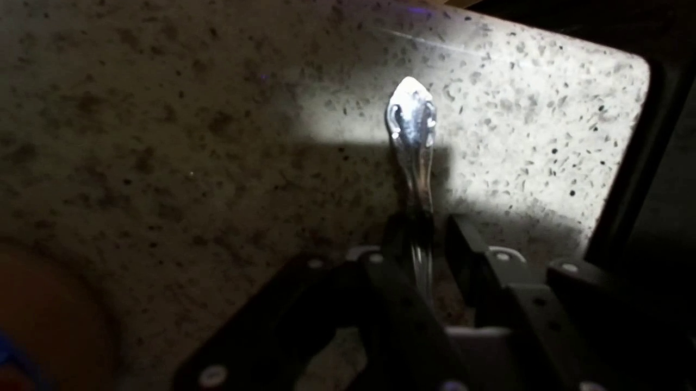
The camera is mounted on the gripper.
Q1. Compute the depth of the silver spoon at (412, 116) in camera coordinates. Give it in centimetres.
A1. 15.3 centimetres or so.

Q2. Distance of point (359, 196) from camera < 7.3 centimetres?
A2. No

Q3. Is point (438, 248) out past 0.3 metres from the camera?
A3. No

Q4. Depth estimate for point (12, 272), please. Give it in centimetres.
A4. It's 13.4 centimetres away.

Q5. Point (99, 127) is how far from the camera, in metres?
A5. It's about 0.144 metres away.

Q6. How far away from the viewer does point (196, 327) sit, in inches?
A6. The camera is 6.8 inches from point (196, 327).

